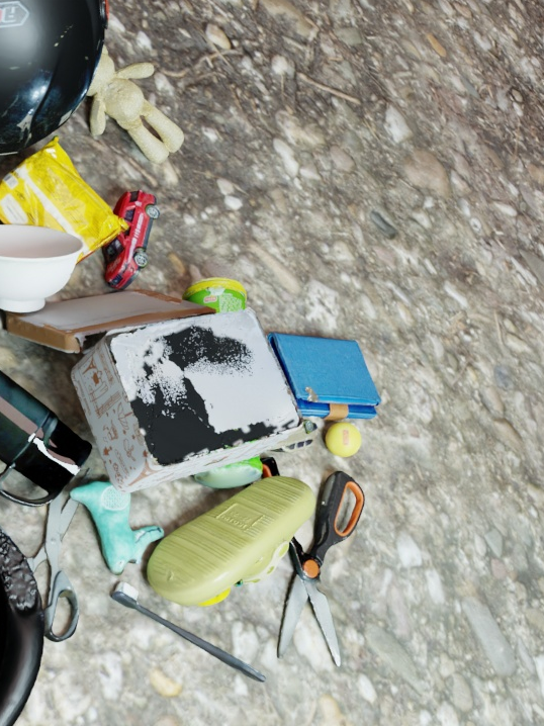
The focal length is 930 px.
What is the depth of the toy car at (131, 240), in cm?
100.9
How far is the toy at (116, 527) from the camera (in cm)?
88.3
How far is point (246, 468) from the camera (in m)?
0.946
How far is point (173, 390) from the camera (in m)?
0.804
